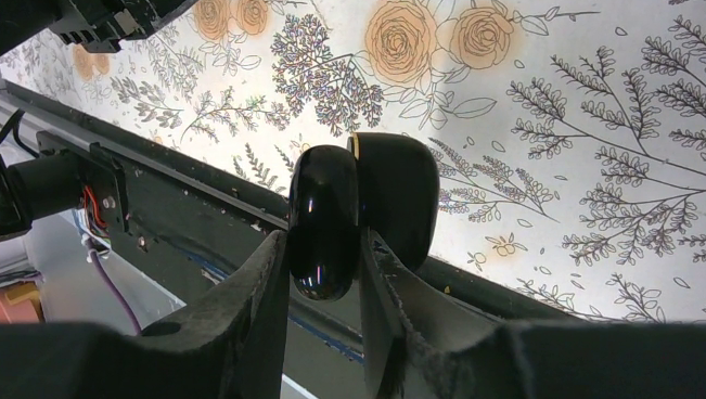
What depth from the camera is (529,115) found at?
20.2 cm

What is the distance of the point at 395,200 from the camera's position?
0.148 m

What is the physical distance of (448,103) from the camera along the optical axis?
8.74 inches

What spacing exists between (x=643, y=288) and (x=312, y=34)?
0.653 ft

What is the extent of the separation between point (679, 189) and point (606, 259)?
4.0 centimetres

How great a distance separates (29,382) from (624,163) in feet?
0.662

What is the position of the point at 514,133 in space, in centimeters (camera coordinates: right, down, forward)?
(7.0, -2.9, 20.8)

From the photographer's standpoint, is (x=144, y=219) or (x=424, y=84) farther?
(x=144, y=219)

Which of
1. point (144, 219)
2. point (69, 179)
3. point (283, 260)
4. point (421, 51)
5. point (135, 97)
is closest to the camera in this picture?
point (283, 260)

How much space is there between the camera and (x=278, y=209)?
325 millimetres

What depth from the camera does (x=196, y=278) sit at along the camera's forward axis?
0.414m

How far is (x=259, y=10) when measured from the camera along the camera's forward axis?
10.85 inches

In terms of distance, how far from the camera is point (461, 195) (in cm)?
23.3

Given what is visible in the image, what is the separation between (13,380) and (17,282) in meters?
0.925

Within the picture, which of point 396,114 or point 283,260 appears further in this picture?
point 396,114

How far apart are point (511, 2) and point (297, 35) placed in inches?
4.78

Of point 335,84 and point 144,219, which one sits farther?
point 144,219

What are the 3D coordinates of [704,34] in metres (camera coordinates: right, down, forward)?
(0.116, -0.055, 0.159)

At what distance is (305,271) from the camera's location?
0.449ft

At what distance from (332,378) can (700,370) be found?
32.7 centimetres

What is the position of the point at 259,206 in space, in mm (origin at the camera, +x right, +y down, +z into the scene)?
(-68, 5, 336)

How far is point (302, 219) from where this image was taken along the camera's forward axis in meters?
0.135

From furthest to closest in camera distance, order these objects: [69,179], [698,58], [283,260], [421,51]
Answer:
1. [69,179]
2. [421,51]
3. [698,58]
4. [283,260]
